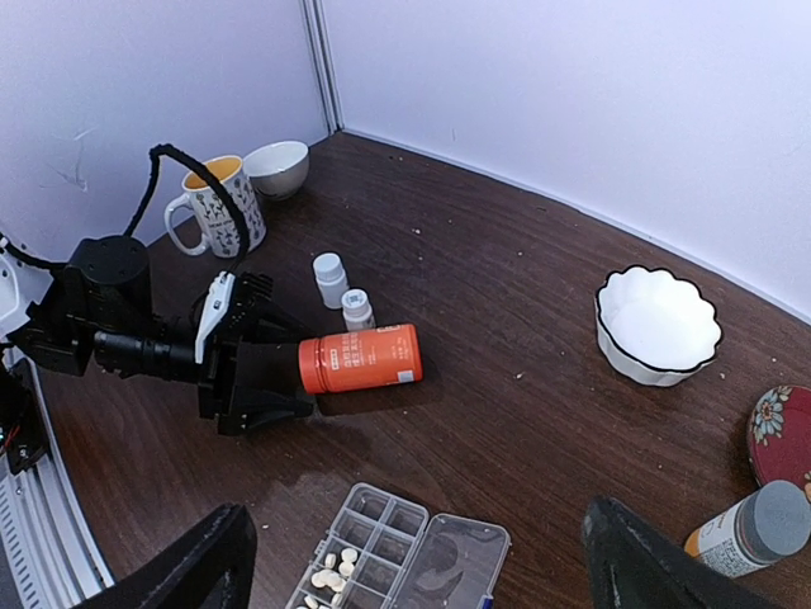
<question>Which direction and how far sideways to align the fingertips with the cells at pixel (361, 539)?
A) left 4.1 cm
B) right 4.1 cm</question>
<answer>A)</answer>
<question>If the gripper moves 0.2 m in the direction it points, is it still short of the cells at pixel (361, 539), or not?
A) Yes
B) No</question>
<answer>B)</answer>
